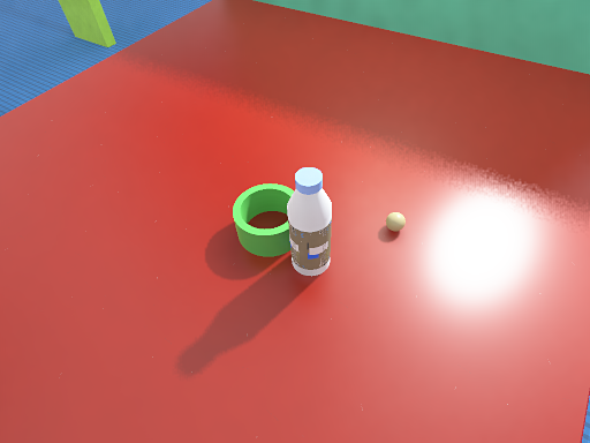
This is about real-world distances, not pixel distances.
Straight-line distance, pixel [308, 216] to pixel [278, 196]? 14.8 centimetres.
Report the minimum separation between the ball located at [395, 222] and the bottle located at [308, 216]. 9.4 centimetres.
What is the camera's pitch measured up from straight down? 41 degrees.
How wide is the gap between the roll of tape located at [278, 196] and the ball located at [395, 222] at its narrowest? 11.9 centimetres.
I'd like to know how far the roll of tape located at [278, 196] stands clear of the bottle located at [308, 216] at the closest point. 0.5 centimetres.
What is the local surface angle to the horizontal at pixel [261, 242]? 90 degrees.
